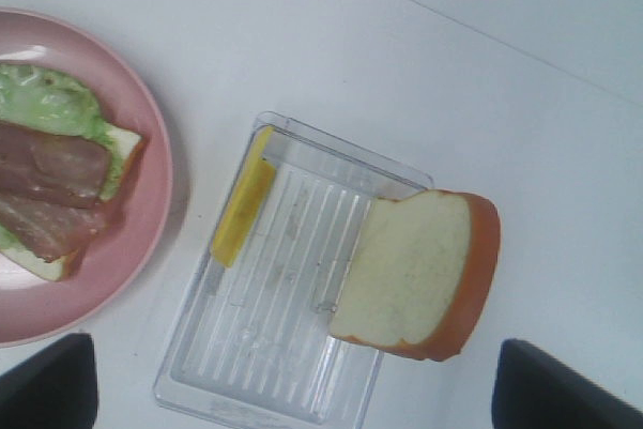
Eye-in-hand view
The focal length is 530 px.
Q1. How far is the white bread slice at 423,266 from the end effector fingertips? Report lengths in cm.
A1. The distance separating the white bread slice at 423,266 from the fingertips is 19.2 centimeters.

